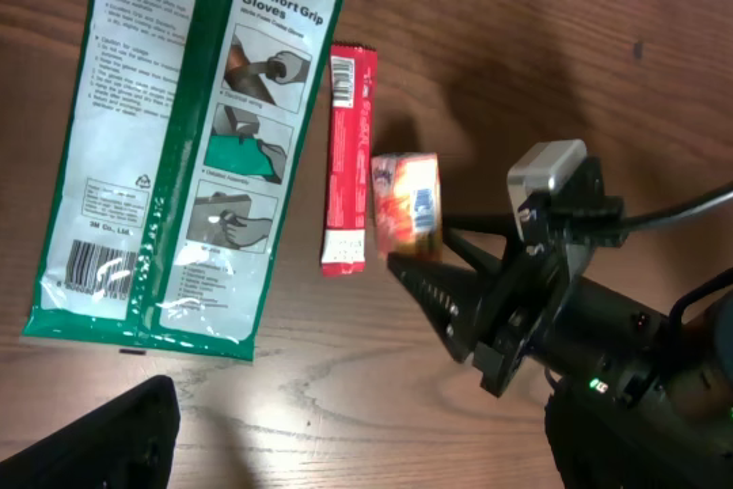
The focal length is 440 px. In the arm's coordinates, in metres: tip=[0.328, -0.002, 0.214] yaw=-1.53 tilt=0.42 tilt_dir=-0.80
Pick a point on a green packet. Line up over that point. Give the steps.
Green packet: pixel (197, 86)
Where the gripper would land: (257, 241)
Offset right in the picture ≈ -0.032 m
Offset up in the picture ≈ 0.095 m
Picture right, in the arm's axes = (cos(yaw), sin(yaw)) = (cos(-1.53), sin(-1.53)) = (0.041, -0.999)
Picture up, in the arm's axes = (-sin(yaw), cos(yaw)) = (0.999, 0.041)
Move = offset right × picture right + offset up × picture up = -0.032 × (0.041, -0.999) + 0.095 × (0.999, 0.041) = (0.094, 0.036) m
Target = tip + move = (0.328, -0.002) + (0.094, 0.036) = (0.422, 0.034) m
Length of the move = √(0.094² + 0.036²) = 0.101 m
Lined up to begin with (within 0.02 m)? 0.101 ≥ 0.02, so no
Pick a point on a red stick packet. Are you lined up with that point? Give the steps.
Red stick packet: pixel (353, 59)
Where the gripper would land: (257, 241)
Offset right in the picture ≈ 0.067 m
Offset up in the picture ≈ 0.119 m
Picture right, in the arm's axes = (cos(yaw), sin(yaw)) = (cos(-1.53), sin(-1.53)) = (0.041, -0.999)
Picture up, in the arm's axes = (-sin(yaw), cos(yaw)) = (0.999, 0.041)
Move = offset right × picture right + offset up × picture up = 0.067 × (0.041, -0.999) + 0.119 × (0.999, 0.041) = (0.122, -0.062) m
Target = tip + move = (0.328, -0.002) + (0.122, -0.062) = (0.450, -0.064) m
Length of the move = √(0.122² + (-0.062)²) = 0.137 m
Lined up (within 0.02 m)? 0.137 ≥ 0.02, so no
